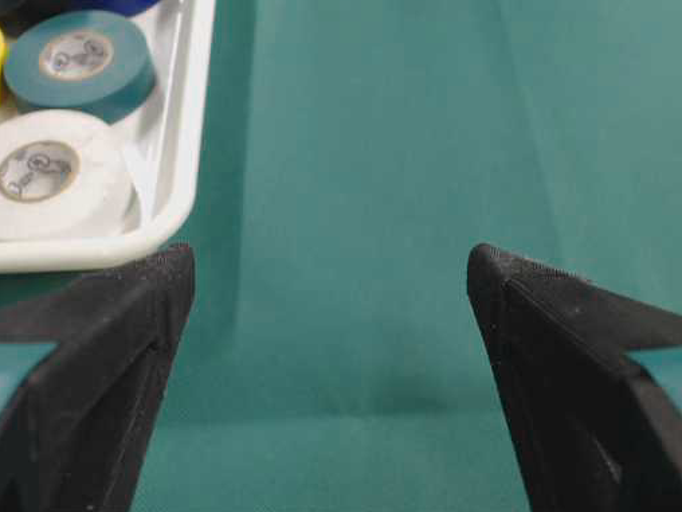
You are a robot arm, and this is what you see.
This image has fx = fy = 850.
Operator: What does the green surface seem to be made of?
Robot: It seems to be covered in fabric, with visible creases.
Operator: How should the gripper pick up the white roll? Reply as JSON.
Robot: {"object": "white roll", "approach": "from above", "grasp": "close the fingers on opposite sides of its outer edge", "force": "gentle but firm", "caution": "avoid bumping the container rim and nearby rolls"}
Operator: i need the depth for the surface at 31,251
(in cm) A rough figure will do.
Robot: approximately 32 centimetres
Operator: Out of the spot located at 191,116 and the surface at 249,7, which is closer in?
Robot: the spot located at 191,116
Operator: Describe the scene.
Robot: Two dark gripper fingers reach in from the lower left and right over a creased green surface. At the upper left, a pale container with a rounded corner holds rolls that look like tape, including a white one and a teal one. The area between the fingers is empty.
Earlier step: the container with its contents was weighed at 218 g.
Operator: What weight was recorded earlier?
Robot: The recorded weight was 218 g.
